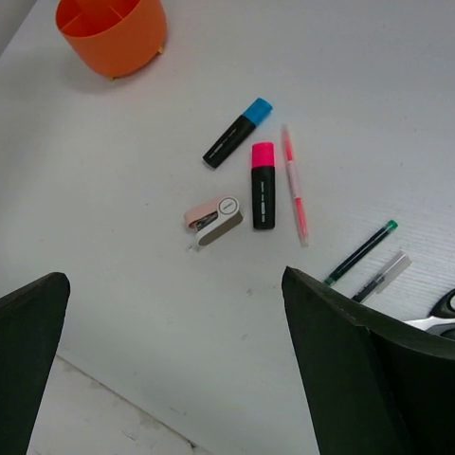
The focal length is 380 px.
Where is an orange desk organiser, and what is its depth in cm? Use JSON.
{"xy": [117, 35], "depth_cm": 48.9}
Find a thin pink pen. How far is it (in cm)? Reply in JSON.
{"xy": [292, 170], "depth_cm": 43.0}
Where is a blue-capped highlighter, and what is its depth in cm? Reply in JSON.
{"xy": [260, 109], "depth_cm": 46.3}
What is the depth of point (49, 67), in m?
0.656
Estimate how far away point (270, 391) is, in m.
0.362
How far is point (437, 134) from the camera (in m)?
0.396
